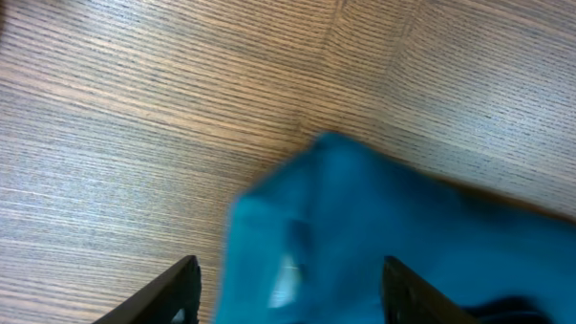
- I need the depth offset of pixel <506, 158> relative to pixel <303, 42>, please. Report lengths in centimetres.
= 3.4
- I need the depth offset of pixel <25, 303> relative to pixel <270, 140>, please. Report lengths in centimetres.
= 3.3
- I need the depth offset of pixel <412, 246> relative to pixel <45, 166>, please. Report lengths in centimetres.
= 3.5
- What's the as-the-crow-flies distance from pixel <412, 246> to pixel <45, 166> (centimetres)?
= 22.3
